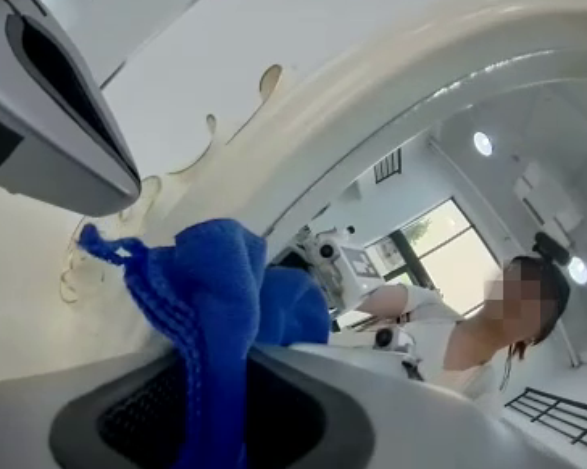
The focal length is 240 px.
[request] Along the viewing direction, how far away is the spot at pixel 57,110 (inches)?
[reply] 1.9in.
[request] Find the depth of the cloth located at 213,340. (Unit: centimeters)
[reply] 8.1cm.
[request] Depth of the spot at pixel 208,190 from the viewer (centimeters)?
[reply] 14.0cm.
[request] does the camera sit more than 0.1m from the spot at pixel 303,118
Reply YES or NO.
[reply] YES.
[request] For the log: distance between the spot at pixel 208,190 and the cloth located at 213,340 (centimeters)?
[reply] 9.1cm.
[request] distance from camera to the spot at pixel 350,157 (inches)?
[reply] 5.9in.
